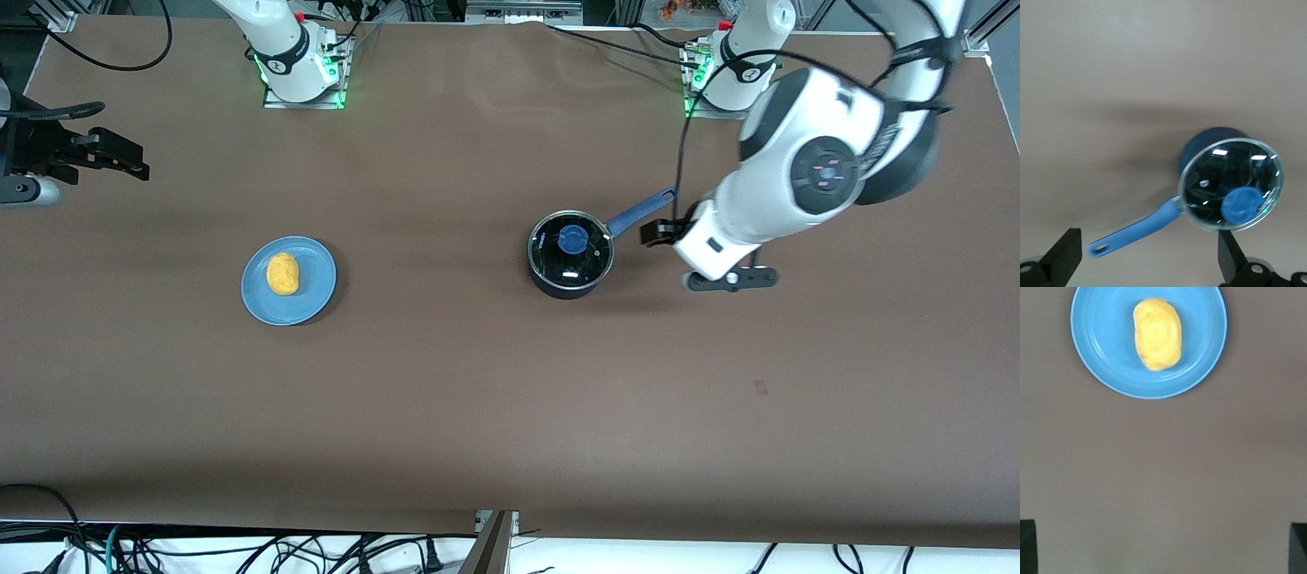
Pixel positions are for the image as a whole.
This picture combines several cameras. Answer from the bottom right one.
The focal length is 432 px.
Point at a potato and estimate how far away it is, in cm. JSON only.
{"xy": [1157, 335], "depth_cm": 52.6}
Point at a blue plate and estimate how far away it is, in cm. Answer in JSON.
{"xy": [1098, 290], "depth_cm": 55.2}
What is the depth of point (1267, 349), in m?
0.579
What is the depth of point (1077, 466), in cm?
63.3
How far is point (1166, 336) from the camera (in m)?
0.527
